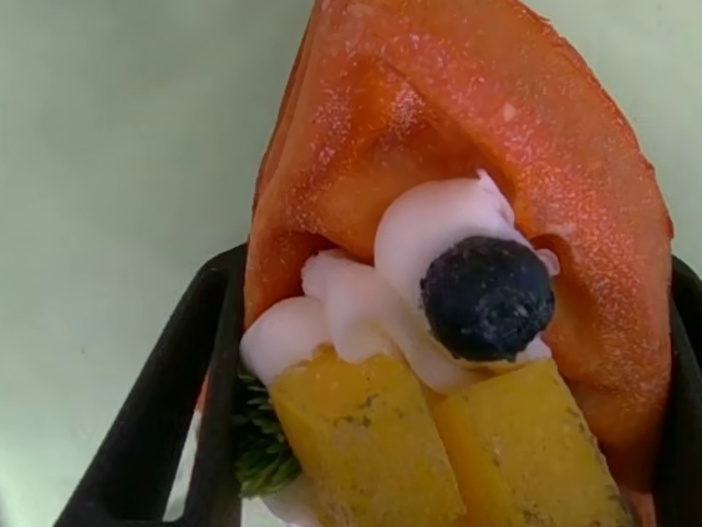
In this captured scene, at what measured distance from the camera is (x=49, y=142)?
0.475ft

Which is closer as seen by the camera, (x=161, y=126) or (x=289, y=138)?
(x=289, y=138)

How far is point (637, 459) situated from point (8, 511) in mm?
161

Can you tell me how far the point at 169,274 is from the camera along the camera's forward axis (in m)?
0.152

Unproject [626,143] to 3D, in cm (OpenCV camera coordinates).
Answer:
(3.3, -1.4, 9.6)

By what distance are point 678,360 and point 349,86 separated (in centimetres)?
5.2

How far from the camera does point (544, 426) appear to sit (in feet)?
0.290

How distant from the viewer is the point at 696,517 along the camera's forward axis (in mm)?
87

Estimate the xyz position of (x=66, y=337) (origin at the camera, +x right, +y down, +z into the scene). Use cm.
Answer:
(-5.8, 1.5, 16.6)

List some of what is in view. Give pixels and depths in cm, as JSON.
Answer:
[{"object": "cake wedge", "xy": [458, 227], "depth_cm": 8.8}]

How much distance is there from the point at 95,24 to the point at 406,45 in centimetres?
6.4

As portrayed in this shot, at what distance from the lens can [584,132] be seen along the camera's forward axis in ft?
0.302

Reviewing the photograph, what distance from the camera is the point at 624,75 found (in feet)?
0.385

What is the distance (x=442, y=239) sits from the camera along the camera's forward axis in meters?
0.088

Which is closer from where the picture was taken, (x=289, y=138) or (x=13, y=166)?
(x=289, y=138)

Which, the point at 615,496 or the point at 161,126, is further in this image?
the point at 161,126

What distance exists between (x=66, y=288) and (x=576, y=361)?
4.13 inches

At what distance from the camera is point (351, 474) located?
0.090 m
